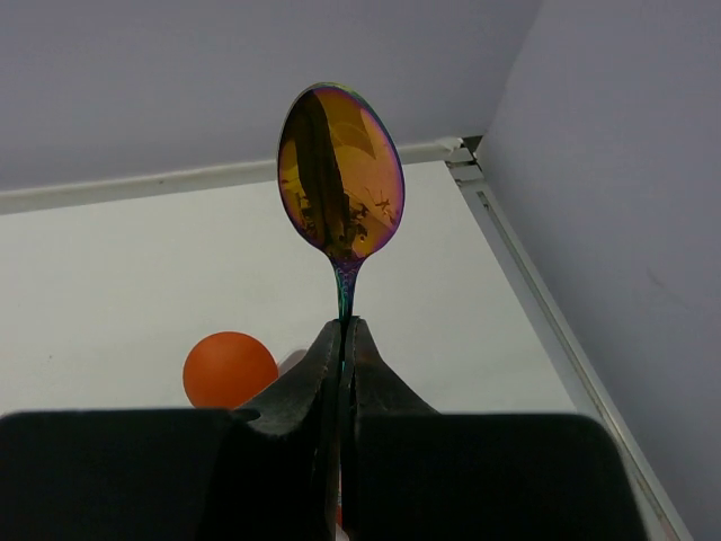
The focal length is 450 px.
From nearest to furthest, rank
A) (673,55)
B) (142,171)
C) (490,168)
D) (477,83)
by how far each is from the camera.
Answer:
(673,55)
(142,171)
(477,83)
(490,168)

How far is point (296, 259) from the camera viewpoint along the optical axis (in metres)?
0.394

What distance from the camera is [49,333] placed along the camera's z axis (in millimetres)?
328

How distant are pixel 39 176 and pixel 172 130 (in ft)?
0.419

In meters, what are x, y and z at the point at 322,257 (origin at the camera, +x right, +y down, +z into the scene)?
(-0.036, -0.015, 0.400)

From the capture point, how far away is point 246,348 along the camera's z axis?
0.645 feet

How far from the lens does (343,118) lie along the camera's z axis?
0.102 meters

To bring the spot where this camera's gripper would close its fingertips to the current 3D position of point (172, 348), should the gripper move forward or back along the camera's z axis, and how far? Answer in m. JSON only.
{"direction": "forward", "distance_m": 0.185}

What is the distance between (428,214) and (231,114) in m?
0.210

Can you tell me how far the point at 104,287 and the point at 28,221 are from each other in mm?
101

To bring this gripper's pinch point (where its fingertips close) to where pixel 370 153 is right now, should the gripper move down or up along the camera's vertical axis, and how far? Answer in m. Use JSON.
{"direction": "up", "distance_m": 0.048}

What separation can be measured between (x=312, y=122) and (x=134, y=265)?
0.322 m

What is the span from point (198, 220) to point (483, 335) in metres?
0.272

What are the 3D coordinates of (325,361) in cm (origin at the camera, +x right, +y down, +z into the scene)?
(-0.9, 2.1, 10.5)

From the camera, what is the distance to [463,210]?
17.93 inches

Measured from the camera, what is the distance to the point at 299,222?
0.115 m

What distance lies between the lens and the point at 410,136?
0.501 meters

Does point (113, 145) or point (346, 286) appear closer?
point (346, 286)

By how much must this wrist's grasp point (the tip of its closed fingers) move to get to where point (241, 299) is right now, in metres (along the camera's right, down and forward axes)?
(-0.094, 0.001, 0.216)

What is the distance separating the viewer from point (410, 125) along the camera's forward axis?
486 mm

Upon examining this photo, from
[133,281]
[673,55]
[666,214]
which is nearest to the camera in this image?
[673,55]

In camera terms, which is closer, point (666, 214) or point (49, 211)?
point (666, 214)

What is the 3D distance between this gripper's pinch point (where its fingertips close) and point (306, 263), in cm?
25.0

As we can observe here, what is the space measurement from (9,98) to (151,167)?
0.383 ft

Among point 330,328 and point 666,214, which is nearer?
point 330,328

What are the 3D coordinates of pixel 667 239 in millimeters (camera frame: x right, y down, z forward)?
(224, -25, 324)

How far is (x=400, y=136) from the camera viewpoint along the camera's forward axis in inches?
19.54
